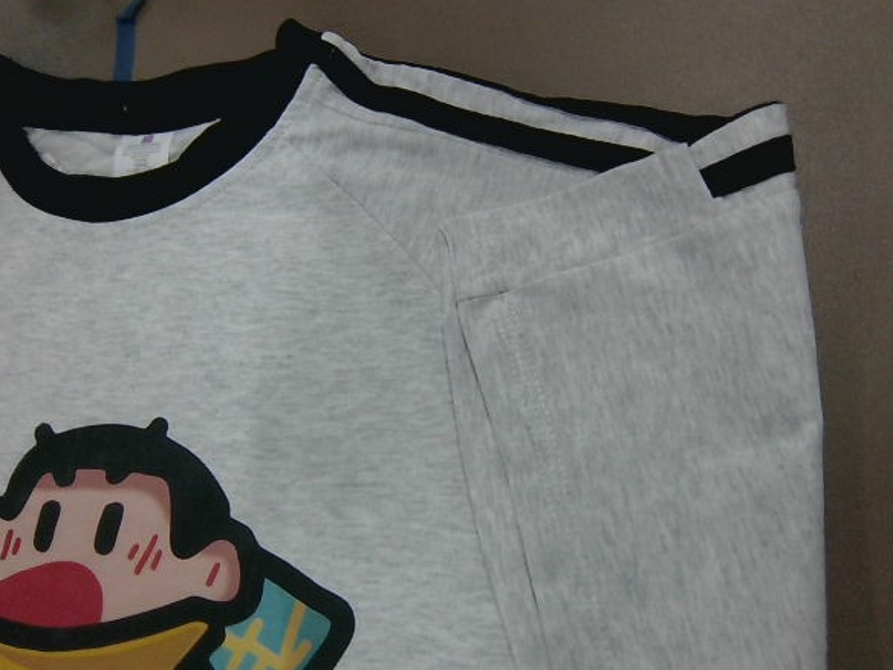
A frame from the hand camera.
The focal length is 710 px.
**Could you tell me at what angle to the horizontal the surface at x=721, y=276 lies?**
30 deg

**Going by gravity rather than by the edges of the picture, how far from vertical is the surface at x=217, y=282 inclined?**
89 deg

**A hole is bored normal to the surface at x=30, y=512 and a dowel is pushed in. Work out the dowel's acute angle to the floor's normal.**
0 deg

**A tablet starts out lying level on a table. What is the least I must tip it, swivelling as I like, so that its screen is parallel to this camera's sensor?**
23 deg

